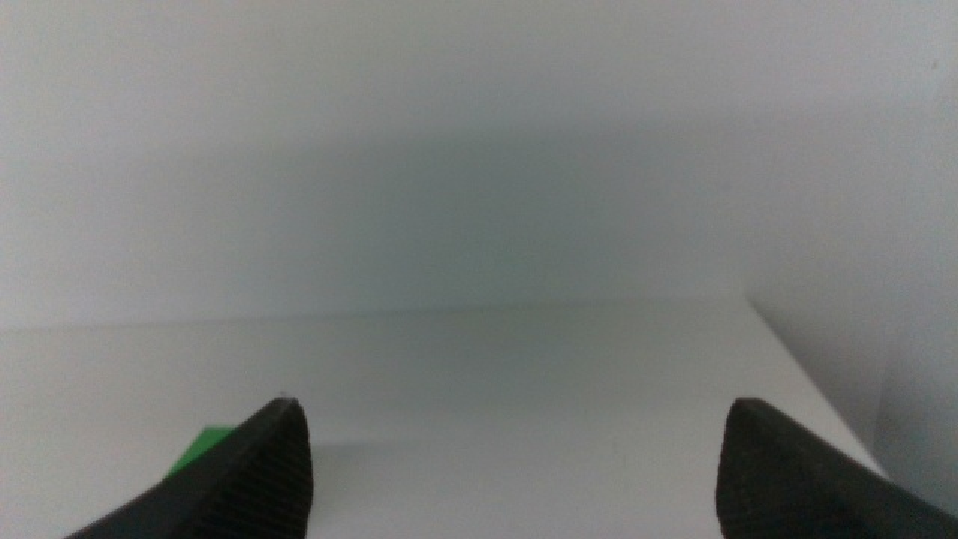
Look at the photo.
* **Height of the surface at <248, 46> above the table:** 24.1 cm
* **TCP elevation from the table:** 21.5 cm
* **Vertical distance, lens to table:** 29.2 cm
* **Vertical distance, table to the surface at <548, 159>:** 13.8 cm
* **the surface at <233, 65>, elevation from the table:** 22.6 cm
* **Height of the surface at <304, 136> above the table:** 16.5 cm
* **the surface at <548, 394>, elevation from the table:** 0.0 cm
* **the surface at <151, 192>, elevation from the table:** 11.5 cm
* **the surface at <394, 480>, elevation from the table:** 0.0 cm
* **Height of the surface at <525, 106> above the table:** 18.5 cm
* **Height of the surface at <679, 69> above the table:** 21.2 cm
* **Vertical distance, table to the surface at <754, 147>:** 14.3 cm
